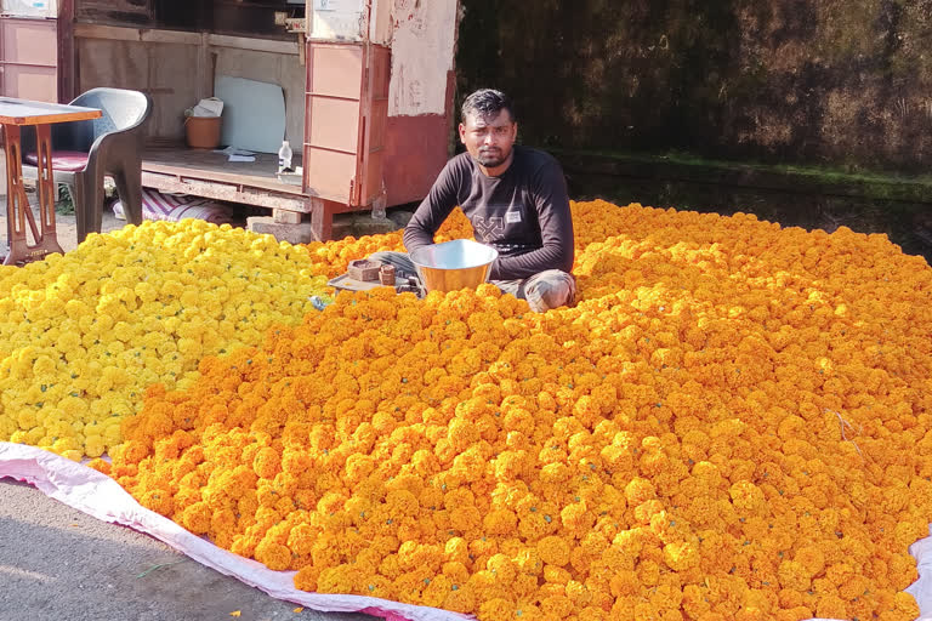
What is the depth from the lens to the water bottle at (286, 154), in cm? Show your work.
Edge pixels: (285, 140), (285, 172)
Physical span across the line of sight ~ 25.3 cm
Span in the image = 172 - 140 = 32 px
Focal length ~ 830 px
Distance = focal length * physical span / span in the image = 830 * 25.3 / 32 = 656.2 cm
